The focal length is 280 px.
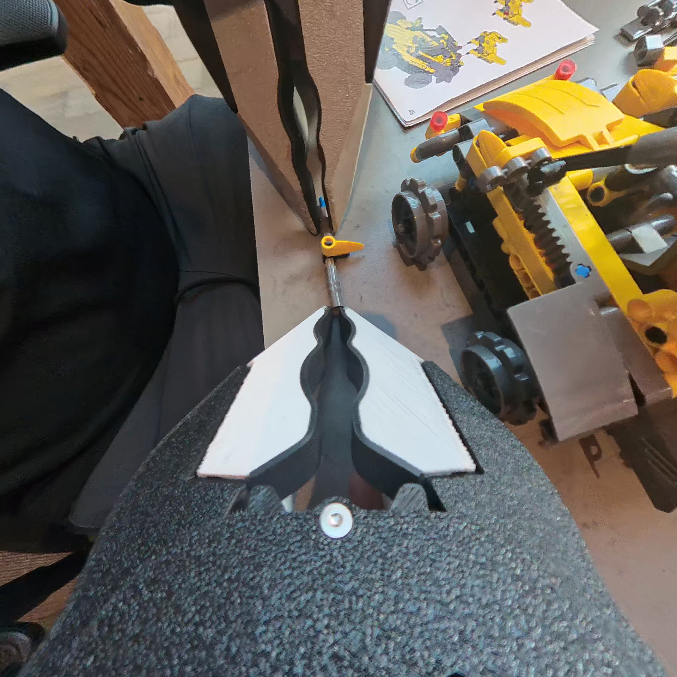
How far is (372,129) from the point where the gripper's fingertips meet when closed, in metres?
0.121

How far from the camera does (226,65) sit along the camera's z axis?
12.2cm

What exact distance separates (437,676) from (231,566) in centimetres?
3.2

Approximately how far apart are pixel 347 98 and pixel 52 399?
10.20 inches

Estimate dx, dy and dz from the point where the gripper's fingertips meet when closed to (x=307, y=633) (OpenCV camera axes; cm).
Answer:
(-0.4, 5.5, -11.3)

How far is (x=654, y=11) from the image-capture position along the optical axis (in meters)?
0.164

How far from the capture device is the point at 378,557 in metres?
0.047

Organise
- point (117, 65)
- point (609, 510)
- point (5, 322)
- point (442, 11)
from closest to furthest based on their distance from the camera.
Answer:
point (609, 510) < point (5, 322) < point (442, 11) < point (117, 65)

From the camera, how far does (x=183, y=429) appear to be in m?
0.073

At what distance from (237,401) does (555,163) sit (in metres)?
0.122

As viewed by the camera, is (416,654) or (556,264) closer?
(416,654)

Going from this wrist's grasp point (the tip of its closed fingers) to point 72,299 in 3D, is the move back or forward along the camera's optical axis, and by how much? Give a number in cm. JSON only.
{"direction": "forward", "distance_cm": 4.1}

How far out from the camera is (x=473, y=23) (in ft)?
0.605

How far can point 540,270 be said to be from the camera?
104mm

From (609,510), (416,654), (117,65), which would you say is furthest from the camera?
(117,65)

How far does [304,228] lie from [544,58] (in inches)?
7.08

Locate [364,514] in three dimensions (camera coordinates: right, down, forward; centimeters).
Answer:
(0.5, 3.3, 5.2)

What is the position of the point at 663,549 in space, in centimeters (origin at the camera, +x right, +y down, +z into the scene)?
(13.5, 8.8, 11.8)

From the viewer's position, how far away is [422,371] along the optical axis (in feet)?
0.306

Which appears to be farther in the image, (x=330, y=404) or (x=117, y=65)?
(x=117, y=65)

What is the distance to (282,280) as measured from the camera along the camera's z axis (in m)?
0.162

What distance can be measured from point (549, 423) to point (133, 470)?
0.284 m

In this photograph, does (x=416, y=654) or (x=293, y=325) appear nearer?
(x=416, y=654)

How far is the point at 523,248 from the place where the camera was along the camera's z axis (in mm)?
108

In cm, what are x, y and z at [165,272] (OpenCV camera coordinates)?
(-16.7, -6.4, 27.5)

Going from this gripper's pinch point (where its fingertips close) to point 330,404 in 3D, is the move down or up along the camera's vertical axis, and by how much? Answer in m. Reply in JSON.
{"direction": "down", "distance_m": 0.048}

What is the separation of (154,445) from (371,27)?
29.5 cm
